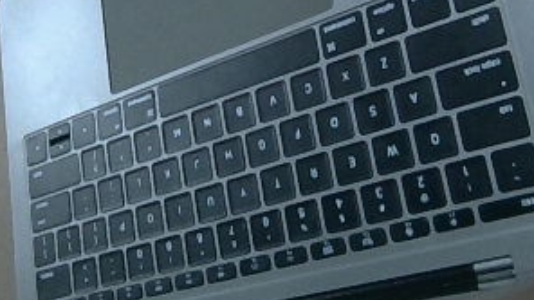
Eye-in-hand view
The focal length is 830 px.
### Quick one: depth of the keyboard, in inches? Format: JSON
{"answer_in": 13.8}

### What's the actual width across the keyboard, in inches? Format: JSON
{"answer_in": 4.0}

